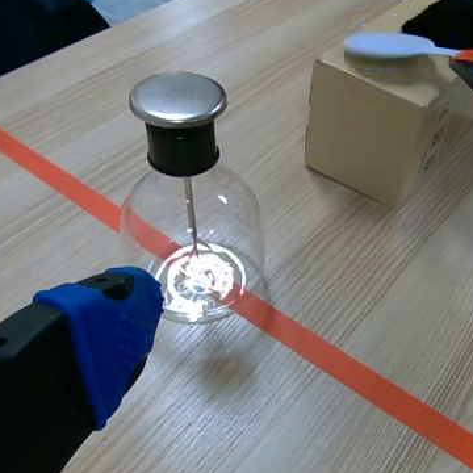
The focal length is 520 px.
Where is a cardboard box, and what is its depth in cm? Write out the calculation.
Position in the image: (382, 120)
Opposite edges: (381, 201), (401, 60)
Size in the image = sqrt((401 - 381)^2 + (201 - 60)^2) = 142 px
True size ≈ 11.2 cm
Distance = focal length * true size / size in the image = 520 * 11.2 / 142 = 41.0 cm
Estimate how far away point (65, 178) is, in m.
0.447
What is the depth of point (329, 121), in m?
0.423
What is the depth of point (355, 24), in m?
0.658
